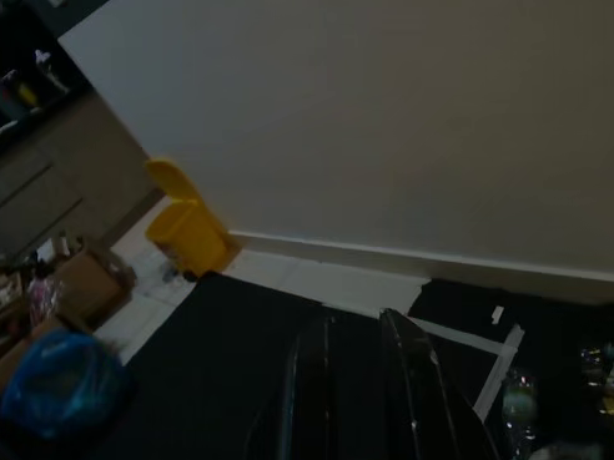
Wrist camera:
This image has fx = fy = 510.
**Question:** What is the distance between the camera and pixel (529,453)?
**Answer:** Approximately 87.7 cm

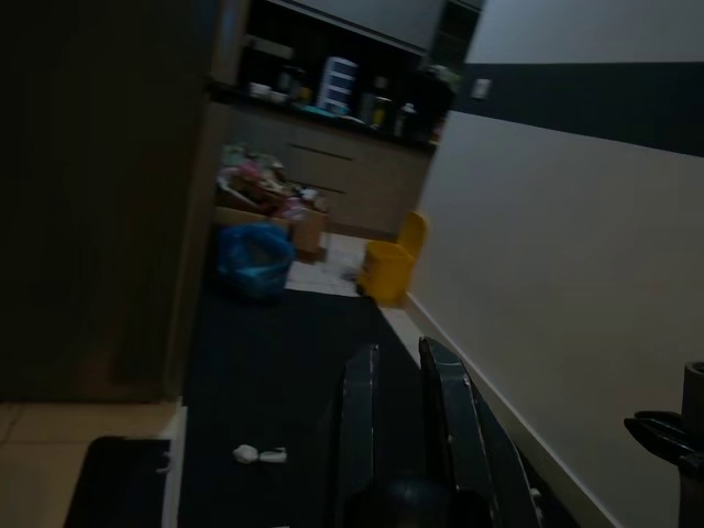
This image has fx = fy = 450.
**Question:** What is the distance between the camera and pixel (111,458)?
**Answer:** Approximately 101.5 cm

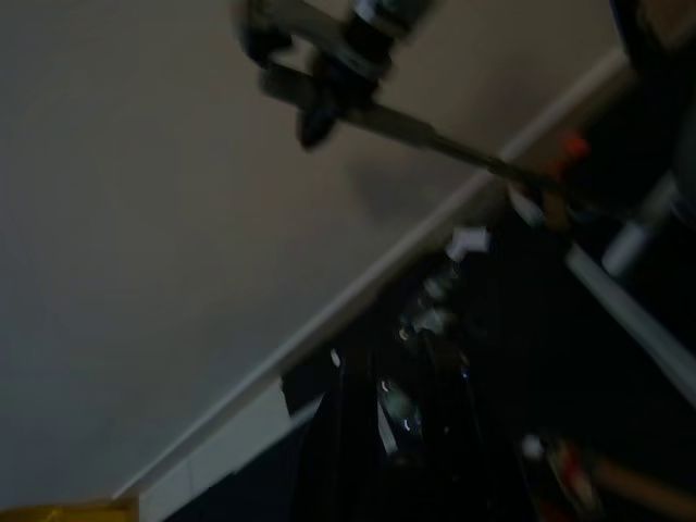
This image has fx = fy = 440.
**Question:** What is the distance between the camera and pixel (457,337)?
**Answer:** Approximately 102.8 cm

